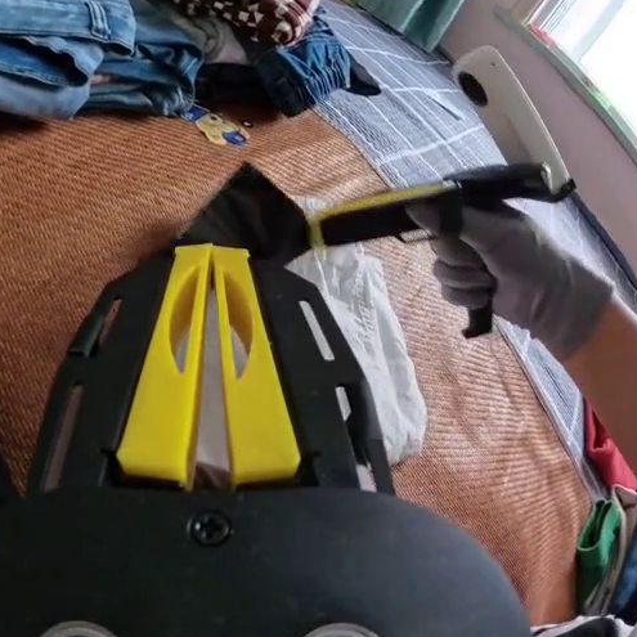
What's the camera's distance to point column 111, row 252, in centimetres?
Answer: 42.4 centimetres
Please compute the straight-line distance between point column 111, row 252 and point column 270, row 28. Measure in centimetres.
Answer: 54.8 centimetres
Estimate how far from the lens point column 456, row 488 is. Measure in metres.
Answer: 0.650 metres
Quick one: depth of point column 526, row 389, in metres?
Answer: 0.961 metres
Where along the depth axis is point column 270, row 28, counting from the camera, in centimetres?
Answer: 56.5 centimetres
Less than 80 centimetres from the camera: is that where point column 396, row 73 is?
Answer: No
